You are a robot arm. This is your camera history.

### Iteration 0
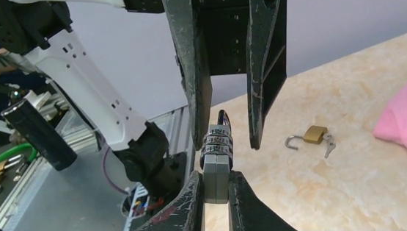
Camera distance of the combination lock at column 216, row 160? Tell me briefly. Maybe 12.5 cm.

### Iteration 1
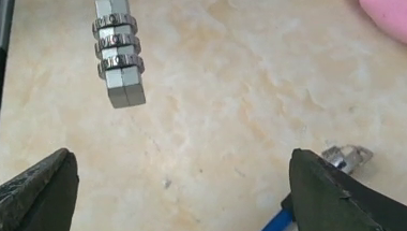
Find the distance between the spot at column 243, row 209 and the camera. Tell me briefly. Estimated at 38.4 cm.
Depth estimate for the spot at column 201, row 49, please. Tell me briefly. 47.3 cm from the camera.
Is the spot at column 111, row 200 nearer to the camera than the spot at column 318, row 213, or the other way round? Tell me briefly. Going with the spot at column 318, row 213.

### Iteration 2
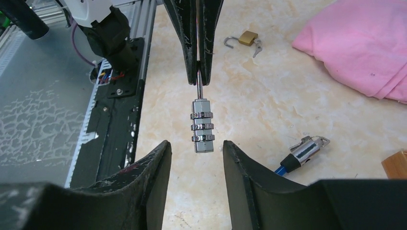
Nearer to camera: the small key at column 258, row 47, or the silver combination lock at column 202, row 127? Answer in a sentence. It looks like the silver combination lock is nearer.
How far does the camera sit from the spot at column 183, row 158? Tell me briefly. About 37.4 cm from the camera.
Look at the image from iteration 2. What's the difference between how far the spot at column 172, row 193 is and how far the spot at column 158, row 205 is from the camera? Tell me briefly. Something like 24.5 cm.
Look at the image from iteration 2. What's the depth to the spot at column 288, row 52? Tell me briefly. Looks like 44.8 cm.
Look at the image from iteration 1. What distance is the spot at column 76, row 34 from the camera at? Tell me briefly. About 51.1 cm from the camera.
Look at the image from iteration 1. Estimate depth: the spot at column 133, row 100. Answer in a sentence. That's 13.7 cm.
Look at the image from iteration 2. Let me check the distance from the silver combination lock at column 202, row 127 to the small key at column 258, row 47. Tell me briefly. Looks like 41.3 cm.
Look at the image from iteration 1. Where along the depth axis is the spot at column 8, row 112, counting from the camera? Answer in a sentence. The spot at column 8, row 112 sits about 47.1 cm away.
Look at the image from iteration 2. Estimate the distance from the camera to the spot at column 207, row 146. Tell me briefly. 11.9 cm or so.
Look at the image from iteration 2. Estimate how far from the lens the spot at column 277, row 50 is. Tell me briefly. Around 45.9 cm.
